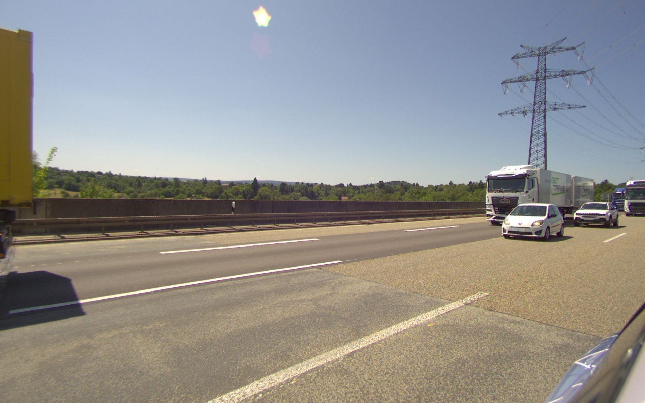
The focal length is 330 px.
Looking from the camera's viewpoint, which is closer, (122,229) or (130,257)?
(130,257)

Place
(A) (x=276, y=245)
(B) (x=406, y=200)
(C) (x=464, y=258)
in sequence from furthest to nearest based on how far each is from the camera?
(B) (x=406, y=200) → (A) (x=276, y=245) → (C) (x=464, y=258)

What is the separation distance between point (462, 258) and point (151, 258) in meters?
8.00

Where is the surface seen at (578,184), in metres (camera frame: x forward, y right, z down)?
(27.38, 21.37, -1.04)

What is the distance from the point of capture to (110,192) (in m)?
20.7

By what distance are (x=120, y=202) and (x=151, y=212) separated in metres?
1.26

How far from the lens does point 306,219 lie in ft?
66.4

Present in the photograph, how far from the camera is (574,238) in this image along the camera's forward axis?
13.7 meters

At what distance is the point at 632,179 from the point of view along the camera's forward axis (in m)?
38.6

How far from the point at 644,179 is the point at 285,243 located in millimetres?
45475

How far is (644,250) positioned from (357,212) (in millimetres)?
13432

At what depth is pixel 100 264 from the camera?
7511 millimetres

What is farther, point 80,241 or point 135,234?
point 135,234

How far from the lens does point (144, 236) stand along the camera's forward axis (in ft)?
41.7

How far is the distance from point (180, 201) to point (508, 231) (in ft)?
47.0

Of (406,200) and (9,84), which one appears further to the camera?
(406,200)

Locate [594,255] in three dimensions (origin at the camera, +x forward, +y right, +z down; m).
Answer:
(9.46, 7.84, 1.58)

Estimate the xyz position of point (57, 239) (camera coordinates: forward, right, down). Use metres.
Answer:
(11.09, -8.66, 1.34)

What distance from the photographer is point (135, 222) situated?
13.0m

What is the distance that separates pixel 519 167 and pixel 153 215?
21.0 m

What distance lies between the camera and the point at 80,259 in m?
7.93

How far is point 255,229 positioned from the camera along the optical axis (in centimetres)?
1590

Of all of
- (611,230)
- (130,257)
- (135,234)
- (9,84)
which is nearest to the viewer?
(9,84)
